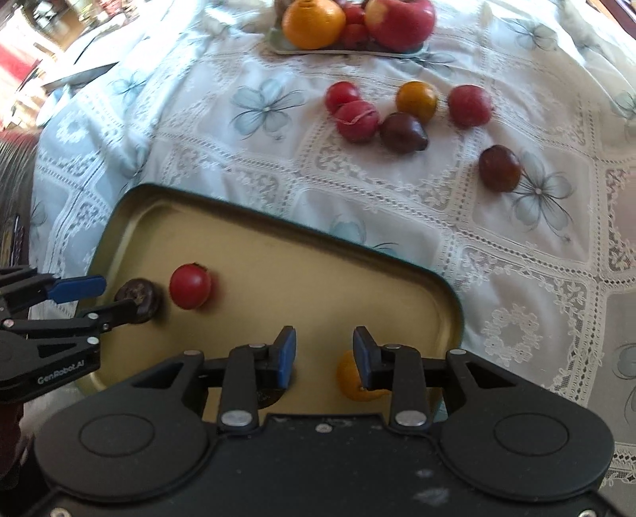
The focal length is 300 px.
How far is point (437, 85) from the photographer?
0.796 ft

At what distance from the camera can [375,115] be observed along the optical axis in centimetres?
21.7

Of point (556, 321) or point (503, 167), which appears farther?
point (503, 167)

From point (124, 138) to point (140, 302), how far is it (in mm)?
209

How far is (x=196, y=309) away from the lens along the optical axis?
23.3 centimetres

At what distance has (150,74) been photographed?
1.086ft

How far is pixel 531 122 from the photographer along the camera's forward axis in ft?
0.722

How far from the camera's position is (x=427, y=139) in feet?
0.707

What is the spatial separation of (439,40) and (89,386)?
1.798 ft

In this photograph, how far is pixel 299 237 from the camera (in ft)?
0.744

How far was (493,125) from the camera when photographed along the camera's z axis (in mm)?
223

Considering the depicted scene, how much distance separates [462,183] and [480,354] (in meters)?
0.136

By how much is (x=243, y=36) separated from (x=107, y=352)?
39.7 centimetres

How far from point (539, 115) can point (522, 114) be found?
0.023 m

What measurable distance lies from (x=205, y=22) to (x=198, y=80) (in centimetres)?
20.1

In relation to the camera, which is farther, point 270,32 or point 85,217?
point 270,32

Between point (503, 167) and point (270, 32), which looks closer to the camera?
point (503, 167)

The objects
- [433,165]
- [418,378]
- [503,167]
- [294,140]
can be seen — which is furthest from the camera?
[294,140]

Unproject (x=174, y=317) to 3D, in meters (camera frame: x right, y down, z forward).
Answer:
(-0.133, 0.048, 0.235)

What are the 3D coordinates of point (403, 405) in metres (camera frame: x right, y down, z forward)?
(0.018, 0.034, 0.062)

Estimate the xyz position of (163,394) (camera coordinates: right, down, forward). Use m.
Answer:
(-0.040, 0.032, 0.060)

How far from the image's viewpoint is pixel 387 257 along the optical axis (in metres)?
0.195

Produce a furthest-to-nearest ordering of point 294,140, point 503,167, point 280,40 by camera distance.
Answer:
point 280,40, point 294,140, point 503,167
